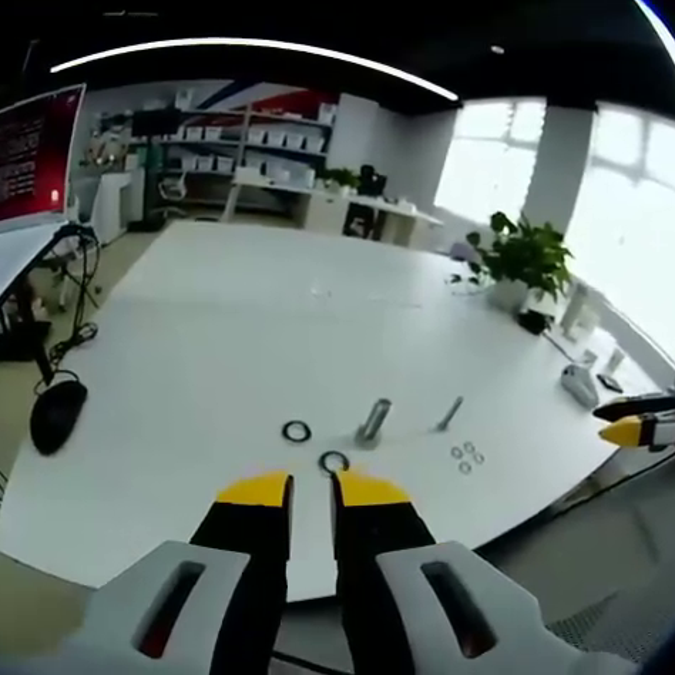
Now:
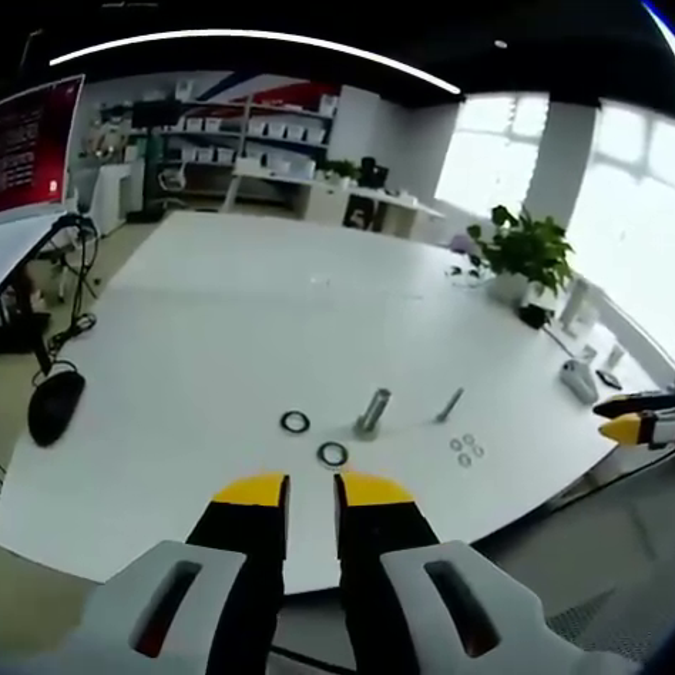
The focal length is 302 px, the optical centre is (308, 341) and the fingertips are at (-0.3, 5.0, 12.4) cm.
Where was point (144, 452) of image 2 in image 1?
[146, 460]
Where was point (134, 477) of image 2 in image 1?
[136, 486]
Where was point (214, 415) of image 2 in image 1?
[215, 424]
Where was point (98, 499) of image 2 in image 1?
[101, 506]
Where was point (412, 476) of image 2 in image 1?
[412, 482]
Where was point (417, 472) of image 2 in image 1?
[418, 479]
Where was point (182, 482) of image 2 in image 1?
[183, 492]
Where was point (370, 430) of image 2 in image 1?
[371, 439]
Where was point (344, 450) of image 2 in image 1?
[345, 458]
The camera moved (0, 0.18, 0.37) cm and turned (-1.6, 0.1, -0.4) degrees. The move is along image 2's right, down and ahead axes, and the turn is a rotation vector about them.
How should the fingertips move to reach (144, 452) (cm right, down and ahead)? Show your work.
Match in image 1: (146, 460)
Lens distortion: too large to triangulate
Depth by eye ≈ 27.8 cm
Right of the camera ≈ -17.8 cm
Down from the camera ≈ 12.1 cm
From the fingertips = (right, down, depth) - fingertips = (-17.8, 12.1, 27.8) - (-0.3, 5.0, 12.4) = (-17.5, 7.1, 15.4) cm
Between the fingers? no
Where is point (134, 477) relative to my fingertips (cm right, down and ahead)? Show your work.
Match in image 1: (136, 486)
Lens distortion: too large to triangulate
Depth by eye ≈ 25.0 cm
Right of the camera ≈ -17.8 cm
Down from the camera ≈ 14.1 cm
From the fingertips = (right, down, depth) - fingertips = (-17.8, 14.1, 25.0) - (-0.3, 5.0, 12.4) = (-17.5, 9.1, 12.6) cm
Between the fingers? no
